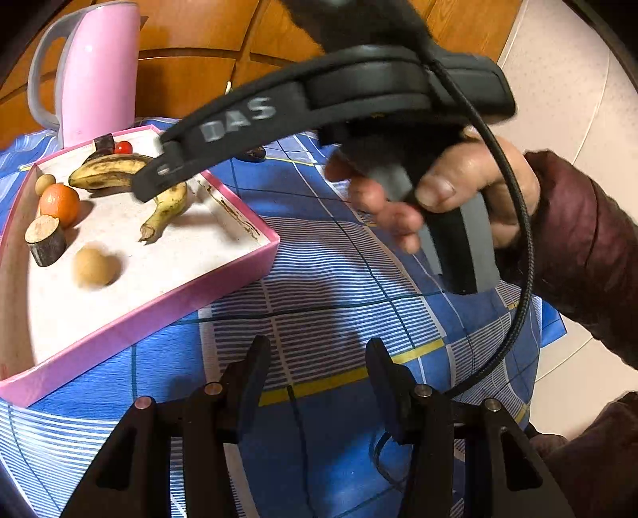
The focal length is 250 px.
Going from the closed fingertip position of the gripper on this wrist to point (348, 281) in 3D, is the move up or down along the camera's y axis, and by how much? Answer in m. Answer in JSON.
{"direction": "up", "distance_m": 0.032}

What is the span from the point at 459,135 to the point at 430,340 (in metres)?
0.15

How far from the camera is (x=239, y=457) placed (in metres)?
0.08

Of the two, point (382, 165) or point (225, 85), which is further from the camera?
point (225, 85)

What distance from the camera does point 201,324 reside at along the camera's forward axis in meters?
0.12

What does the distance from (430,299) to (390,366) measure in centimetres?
13.7

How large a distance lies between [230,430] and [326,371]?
7.3 centimetres

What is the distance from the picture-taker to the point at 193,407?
63mm

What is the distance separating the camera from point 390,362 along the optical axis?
9.2cm

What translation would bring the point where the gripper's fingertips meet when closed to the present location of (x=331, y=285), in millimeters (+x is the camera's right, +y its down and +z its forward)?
(10, -29, 43)

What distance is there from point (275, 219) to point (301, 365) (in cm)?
13.4

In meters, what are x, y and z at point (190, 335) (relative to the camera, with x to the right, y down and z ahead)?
(-0.065, 0.029, 0.112)

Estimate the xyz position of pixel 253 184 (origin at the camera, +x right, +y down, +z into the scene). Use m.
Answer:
(-0.070, -0.102, 0.248)

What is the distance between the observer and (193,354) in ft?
0.35

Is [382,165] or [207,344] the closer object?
[382,165]

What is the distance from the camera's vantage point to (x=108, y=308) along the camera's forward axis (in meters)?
0.10

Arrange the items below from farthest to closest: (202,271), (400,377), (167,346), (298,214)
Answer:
1. (298,214)
2. (202,271)
3. (167,346)
4. (400,377)

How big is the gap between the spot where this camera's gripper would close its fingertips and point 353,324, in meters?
0.04

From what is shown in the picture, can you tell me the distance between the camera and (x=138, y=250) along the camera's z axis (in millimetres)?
133

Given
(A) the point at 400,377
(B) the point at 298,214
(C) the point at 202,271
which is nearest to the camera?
(A) the point at 400,377

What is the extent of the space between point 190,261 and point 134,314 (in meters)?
0.07

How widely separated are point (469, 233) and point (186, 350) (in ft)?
0.48

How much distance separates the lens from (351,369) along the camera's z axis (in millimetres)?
132

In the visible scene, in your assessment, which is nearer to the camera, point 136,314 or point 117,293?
point 136,314

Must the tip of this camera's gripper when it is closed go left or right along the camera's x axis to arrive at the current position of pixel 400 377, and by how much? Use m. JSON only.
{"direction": "right", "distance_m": 0.032}

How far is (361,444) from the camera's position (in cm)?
10.5

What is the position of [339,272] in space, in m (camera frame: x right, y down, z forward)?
(0.017, -0.004, 0.187)
